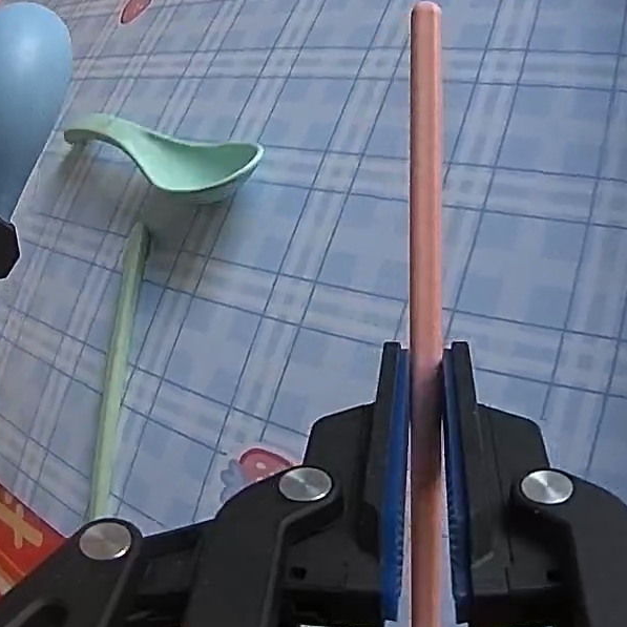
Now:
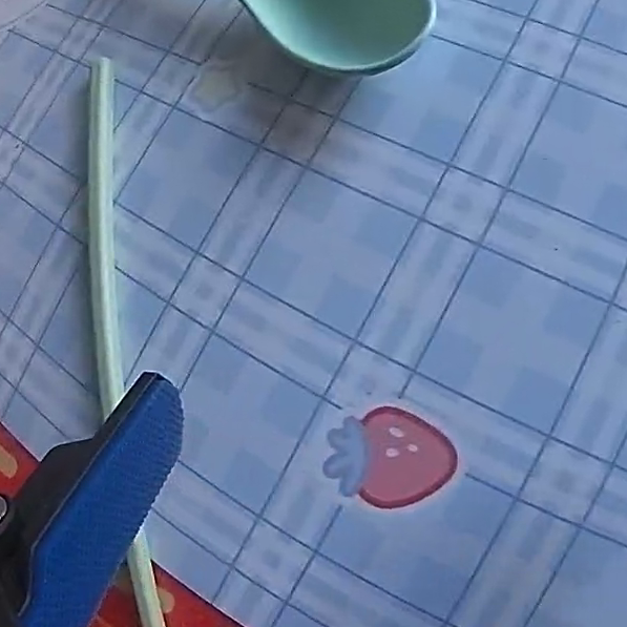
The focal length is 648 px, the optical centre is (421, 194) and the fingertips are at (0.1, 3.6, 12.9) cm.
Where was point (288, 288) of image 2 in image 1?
[189, 380]
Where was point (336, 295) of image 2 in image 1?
[218, 379]
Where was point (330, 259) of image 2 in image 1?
[213, 356]
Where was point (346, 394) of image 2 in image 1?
[228, 445]
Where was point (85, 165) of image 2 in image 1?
[65, 321]
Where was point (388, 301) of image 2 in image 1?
[248, 377]
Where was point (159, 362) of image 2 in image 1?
[120, 445]
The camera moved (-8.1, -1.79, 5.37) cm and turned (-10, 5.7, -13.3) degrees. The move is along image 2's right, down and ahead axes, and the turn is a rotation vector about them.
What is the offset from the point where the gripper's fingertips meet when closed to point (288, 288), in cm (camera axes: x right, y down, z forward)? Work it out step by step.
In image 1: (189, 380)
Lens distortion: too large to triangulate
Estimated depth: about 16.2 cm
Right of the camera = (x - centre x) * depth / focal length = (288 - 421) * 16.2 / 648 = -3.3 cm
Down from the camera = (y - centre y) * depth / focal length = (288 - 194) * 16.2 / 648 = 2.4 cm
From the fingertips = (right, down, depth) - fingertips = (-3.3, 2.4, 16.2) - (0.1, 3.6, 12.9) = (-3.4, -1.2, 3.3) cm
Between the fingers? no
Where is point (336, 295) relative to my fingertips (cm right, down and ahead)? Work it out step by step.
In image 1: (218, 379)
Lens distortion: too large to triangulate
Estimated depth: about 16.0 cm
Right of the camera = (x - centre x) * depth / focal length = (336 - 421) * 16.0 / 648 = -2.1 cm
Down from the camera = (y - centre y) * depth / focal length = (295 - 194) * 16.0 / 648 = 2.5 cm
From the fingertips = (right, down, depth) - fingertips = (-2.1, 2.5, 16.0) - (0.1, 3.6, 12.9) = (-2.2, -1.1, 3.1) cm
Between the fingers? no
